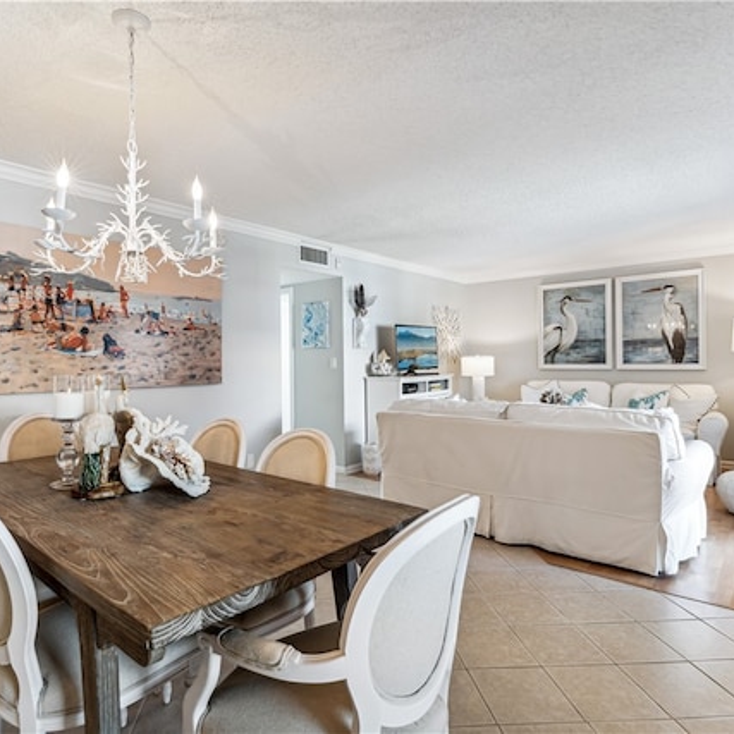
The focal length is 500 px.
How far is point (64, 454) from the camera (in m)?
1.866
